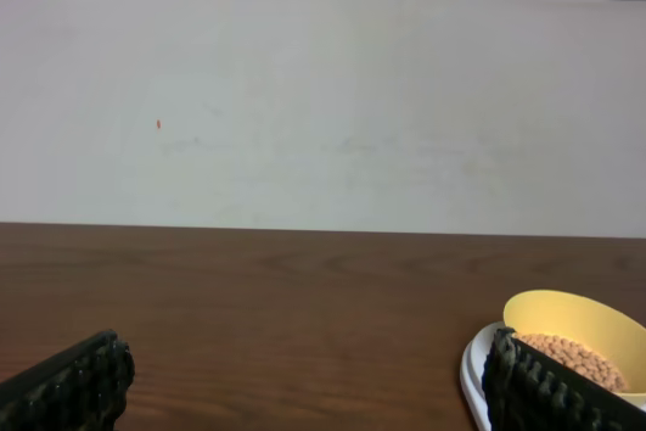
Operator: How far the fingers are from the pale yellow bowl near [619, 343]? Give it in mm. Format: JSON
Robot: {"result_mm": 369}
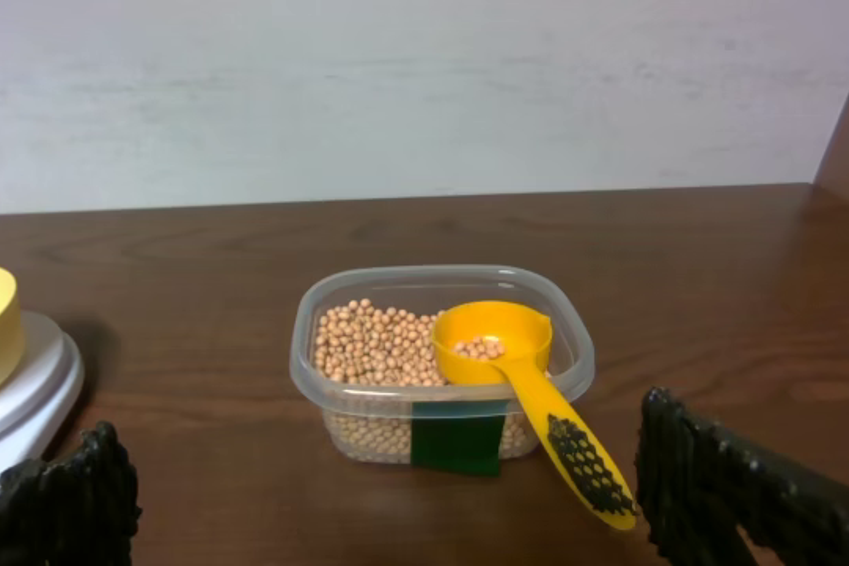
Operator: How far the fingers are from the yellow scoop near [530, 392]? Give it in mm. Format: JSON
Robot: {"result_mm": 153}
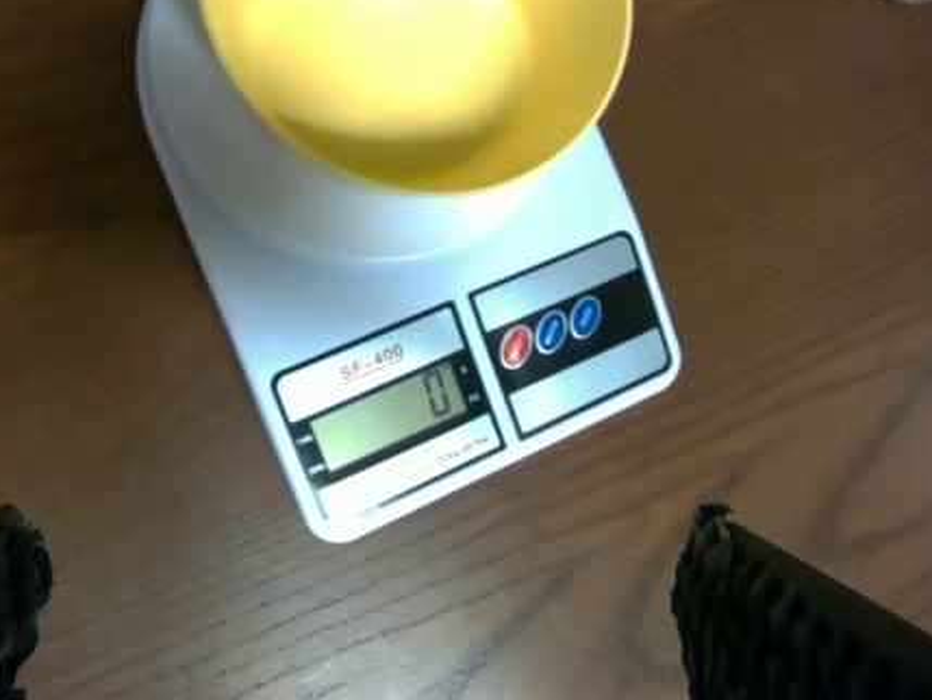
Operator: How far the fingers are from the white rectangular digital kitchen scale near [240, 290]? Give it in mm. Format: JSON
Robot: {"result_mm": 144}
